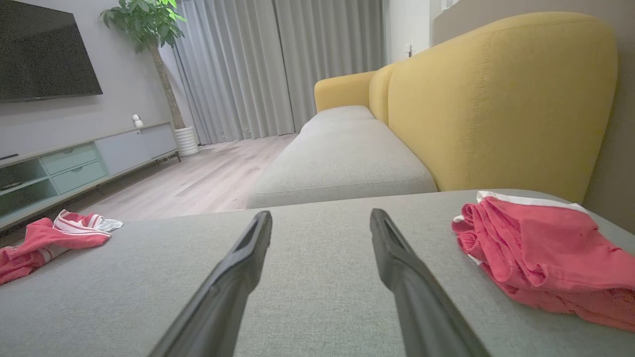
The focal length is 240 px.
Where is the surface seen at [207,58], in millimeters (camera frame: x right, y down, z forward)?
(-1634, -2082, 3580)

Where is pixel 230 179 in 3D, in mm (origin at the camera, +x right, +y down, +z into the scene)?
(-735, -162, 2070)

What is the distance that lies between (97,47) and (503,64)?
3.549 meters

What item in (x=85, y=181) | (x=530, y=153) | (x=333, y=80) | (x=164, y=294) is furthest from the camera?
(x=333, y=80)

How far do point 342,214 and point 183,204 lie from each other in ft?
5.222

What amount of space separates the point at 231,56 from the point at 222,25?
40.0cm

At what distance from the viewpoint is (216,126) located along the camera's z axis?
4.020m

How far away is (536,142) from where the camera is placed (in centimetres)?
50.1

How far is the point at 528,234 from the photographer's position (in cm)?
23.2

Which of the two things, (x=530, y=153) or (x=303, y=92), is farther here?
(x=303, y=92)

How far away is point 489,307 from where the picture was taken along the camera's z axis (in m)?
0.225

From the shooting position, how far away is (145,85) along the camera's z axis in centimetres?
305.1

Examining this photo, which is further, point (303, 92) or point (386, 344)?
point (303, 92)

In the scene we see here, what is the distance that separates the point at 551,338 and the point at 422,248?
14.3cm

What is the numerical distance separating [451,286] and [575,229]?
15.1cm

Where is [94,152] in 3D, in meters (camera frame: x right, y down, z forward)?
(-1.898, -0.390, 2.018)

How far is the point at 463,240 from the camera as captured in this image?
0.928 feet

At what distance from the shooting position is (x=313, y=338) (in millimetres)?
221

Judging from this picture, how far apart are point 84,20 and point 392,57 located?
3.251 metres

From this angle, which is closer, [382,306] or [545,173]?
[382,306]

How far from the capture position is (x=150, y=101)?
3.114 meters

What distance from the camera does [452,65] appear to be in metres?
0.583

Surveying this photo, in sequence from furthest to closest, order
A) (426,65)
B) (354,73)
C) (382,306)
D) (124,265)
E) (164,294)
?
(354,73), (426,65), (124,265), (164,294), (382,306)
